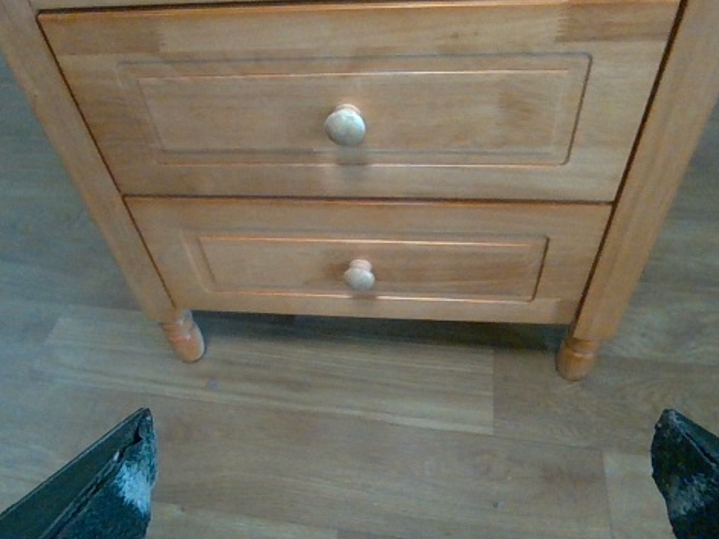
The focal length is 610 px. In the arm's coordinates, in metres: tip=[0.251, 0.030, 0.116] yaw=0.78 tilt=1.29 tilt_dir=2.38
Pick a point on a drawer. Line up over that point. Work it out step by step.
Drawer: at (357, 98)
Spot straight below the gripper: below the image
Offset right in the image: about -0.011 m
Offset up in the image: about 0.300 m
Image right, in the arm's axes = (cos(yaw), sin(yaw)) = (cos(0.78), sin(0.78)) = (0.711, 0.703)
Image up, in the arm's axes = (-sin(yaw), cos(yaw)) = (-0.703, 0.711)
Move = offset right * image right + offset up * image up = -0.011 * (0.711, 0.703) + 0.300 * (-0.703, 0.711) = (-0.219, 0.206) m
Target = tip + move = (0.251, 0.030) + (-0.219, 0.206) = (0.032, 0.236) m
Distance to move = sqrt((-0.219)^2 + 0.206^2) = 0.301 m
Lined up before moving (within 0.02 m)? 0.301 >= 0.02, so no
